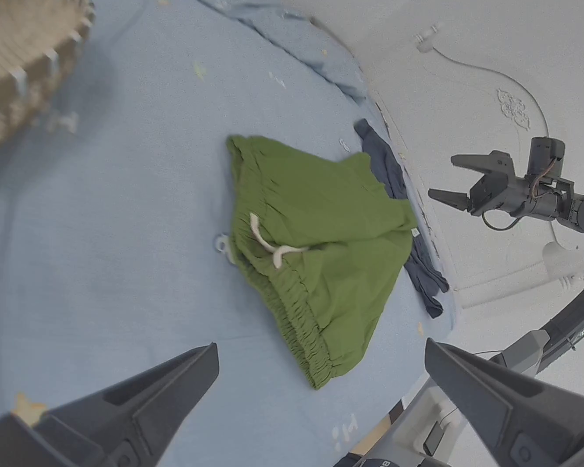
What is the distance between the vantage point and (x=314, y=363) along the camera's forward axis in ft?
0.71

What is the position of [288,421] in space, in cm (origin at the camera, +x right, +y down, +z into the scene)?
(-0.9, 18.9, 19.0)

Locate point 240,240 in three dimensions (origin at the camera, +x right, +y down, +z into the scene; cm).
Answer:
(-4.6, 0.6, 20.0)

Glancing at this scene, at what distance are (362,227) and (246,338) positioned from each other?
0.23 metres

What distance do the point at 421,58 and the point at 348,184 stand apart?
1153 mm

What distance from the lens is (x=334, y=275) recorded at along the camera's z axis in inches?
10.81

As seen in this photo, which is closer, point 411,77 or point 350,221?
point 350,221

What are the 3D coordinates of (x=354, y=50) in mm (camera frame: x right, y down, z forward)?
(430, -1395, 1395)

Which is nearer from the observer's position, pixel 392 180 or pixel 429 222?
pixel 392 180

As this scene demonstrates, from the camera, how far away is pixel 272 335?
0.739ft

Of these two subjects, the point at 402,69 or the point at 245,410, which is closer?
the point at 245,410

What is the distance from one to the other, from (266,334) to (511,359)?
1.589 ft

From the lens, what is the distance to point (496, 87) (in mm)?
626

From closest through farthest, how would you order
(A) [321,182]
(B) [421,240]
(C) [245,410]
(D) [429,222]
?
(C) [245,410] → (A) [321,182] → (B) [421,240] → (D) [429,222]

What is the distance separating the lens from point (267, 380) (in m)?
0.20

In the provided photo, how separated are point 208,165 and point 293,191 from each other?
113 millimetres

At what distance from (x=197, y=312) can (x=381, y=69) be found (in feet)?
4.92

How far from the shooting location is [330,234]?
0.27 m

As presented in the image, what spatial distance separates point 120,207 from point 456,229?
1.00 meters

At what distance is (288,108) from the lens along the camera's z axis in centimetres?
43.3

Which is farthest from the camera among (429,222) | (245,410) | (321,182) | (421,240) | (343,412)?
(429,222)

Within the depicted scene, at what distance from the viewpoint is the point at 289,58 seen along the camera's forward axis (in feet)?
1.84

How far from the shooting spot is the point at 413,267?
1.713 feet
